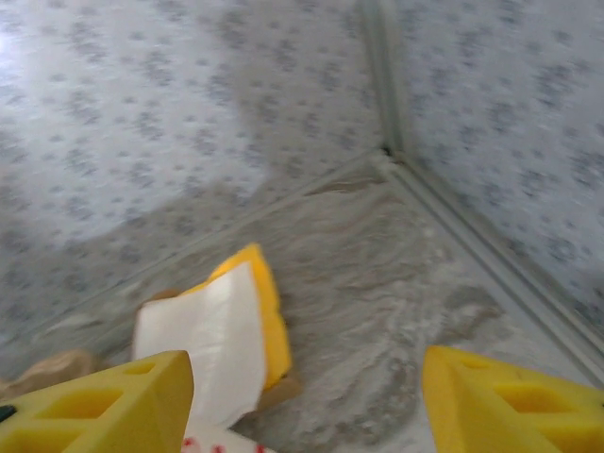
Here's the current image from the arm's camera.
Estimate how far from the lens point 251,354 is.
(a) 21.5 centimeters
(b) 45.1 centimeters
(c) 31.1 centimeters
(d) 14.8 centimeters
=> (b)
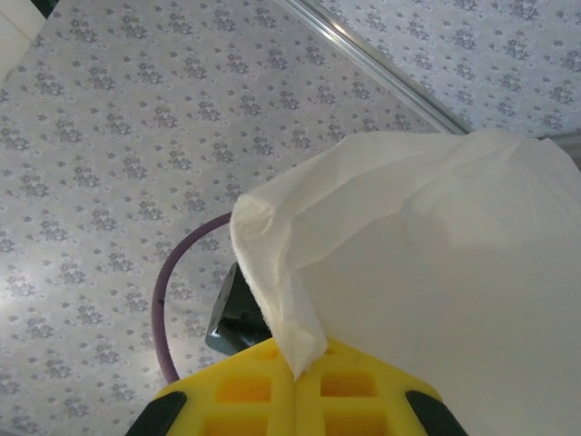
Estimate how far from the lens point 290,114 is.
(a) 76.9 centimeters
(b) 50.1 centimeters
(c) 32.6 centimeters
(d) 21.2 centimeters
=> (a)
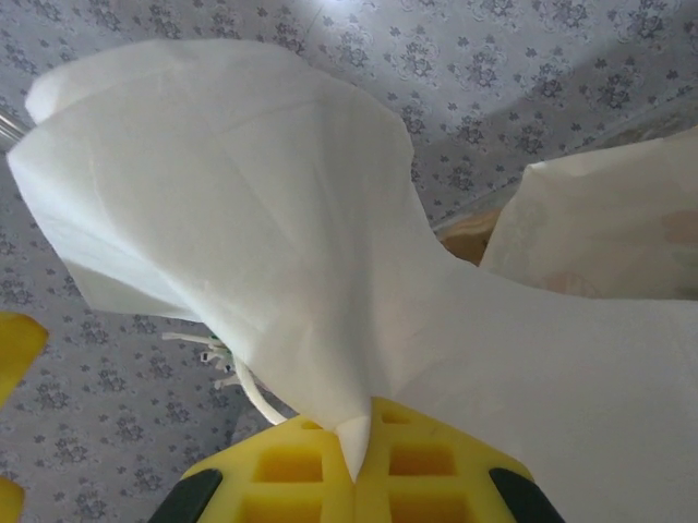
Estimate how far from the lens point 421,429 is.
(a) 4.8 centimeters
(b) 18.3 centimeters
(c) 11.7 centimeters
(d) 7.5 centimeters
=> (d)
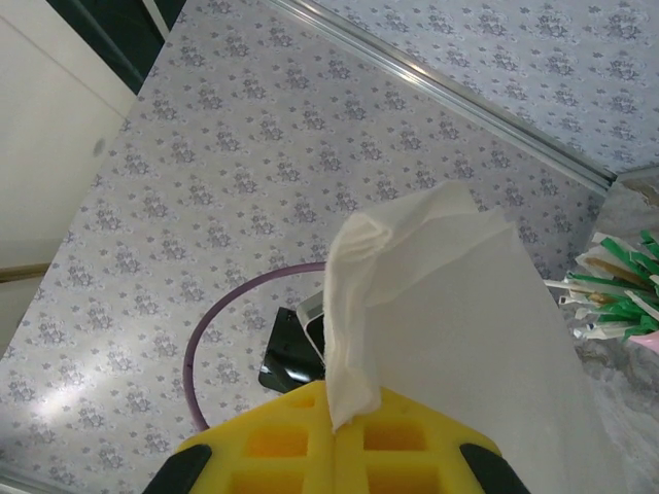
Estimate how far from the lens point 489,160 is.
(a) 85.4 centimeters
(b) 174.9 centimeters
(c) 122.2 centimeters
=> (a)
